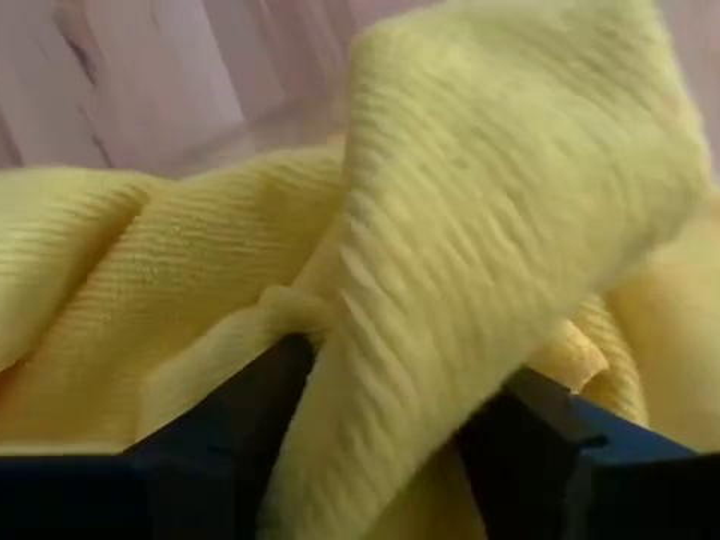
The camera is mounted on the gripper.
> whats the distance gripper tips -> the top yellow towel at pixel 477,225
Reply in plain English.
About 4.7 cm from the top yellow towel at pixel 477,225.
